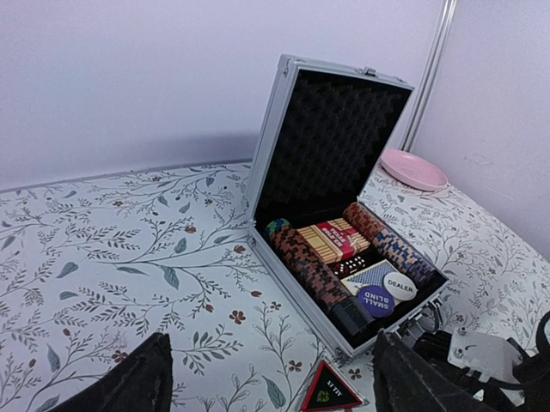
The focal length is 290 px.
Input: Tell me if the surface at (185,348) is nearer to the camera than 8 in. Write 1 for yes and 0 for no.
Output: 0
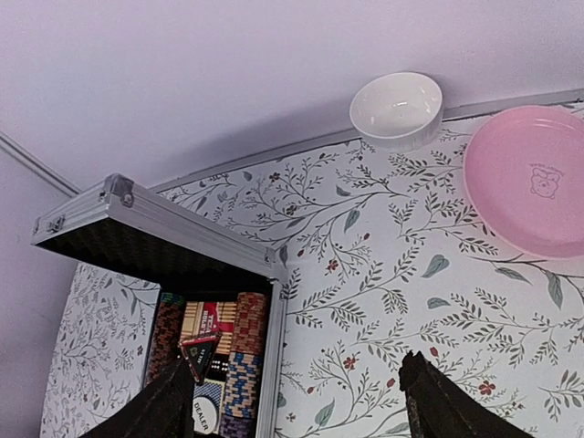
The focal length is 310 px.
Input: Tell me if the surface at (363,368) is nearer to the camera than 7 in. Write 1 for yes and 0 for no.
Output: 0
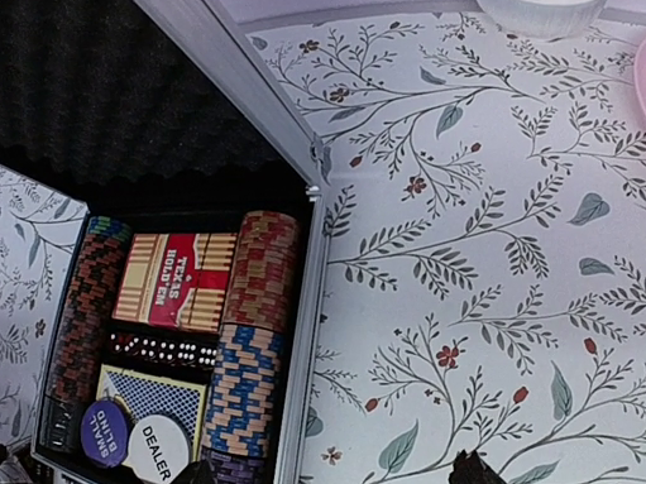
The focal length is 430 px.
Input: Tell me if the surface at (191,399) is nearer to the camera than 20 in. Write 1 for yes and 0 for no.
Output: 1
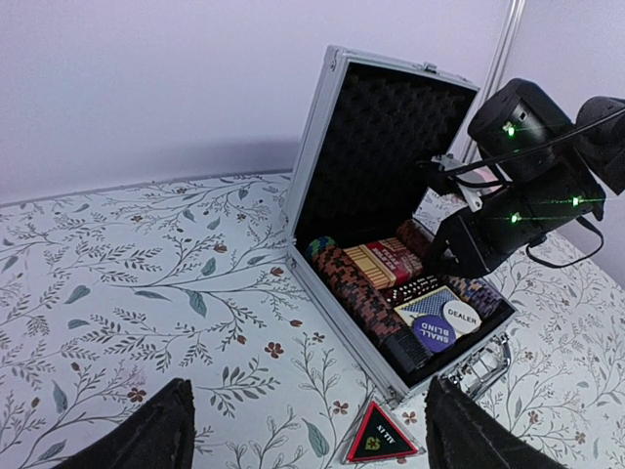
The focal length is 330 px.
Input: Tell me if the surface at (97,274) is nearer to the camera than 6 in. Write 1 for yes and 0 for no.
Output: 0
